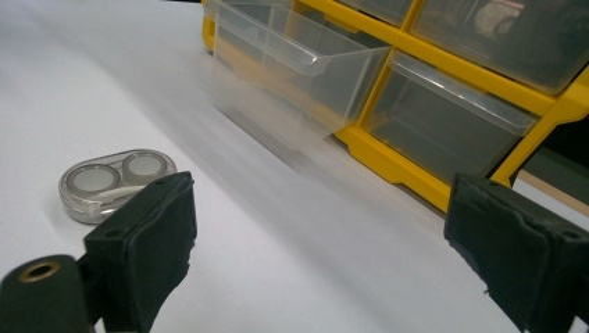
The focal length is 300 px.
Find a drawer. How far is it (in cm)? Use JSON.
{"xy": [449, 125], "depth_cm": 24.3}
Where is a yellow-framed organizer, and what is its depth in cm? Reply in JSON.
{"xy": [561, 108], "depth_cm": 19.3}
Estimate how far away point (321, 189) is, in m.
0.252
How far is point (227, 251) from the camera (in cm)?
18.2
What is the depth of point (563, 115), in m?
0.194
